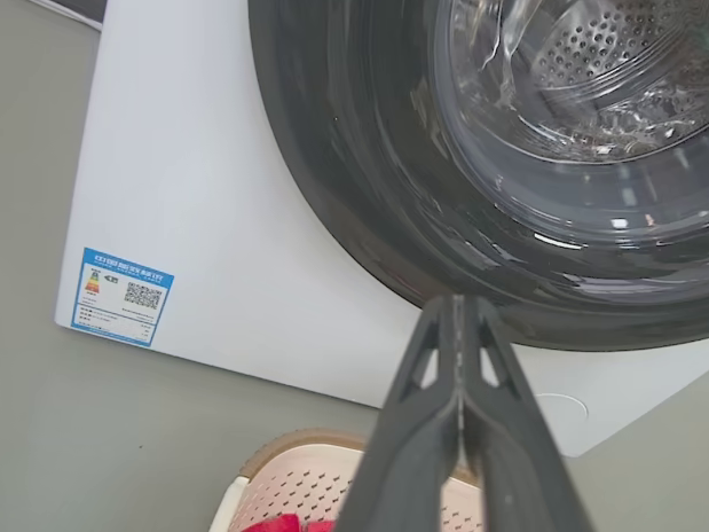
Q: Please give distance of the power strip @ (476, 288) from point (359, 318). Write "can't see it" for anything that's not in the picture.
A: can't see it
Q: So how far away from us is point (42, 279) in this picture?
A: About 0.616 m.
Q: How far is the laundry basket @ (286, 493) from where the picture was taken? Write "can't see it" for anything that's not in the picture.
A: About 0.485 m.
